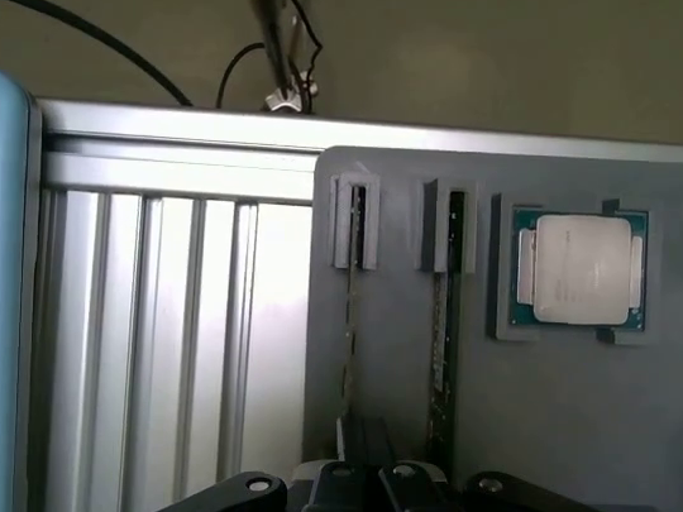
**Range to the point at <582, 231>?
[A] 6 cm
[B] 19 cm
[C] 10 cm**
[B]

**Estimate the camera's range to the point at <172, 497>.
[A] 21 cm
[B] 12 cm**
[A]

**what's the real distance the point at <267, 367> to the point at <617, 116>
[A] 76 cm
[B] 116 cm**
[B]

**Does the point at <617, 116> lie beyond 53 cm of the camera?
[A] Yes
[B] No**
[A]

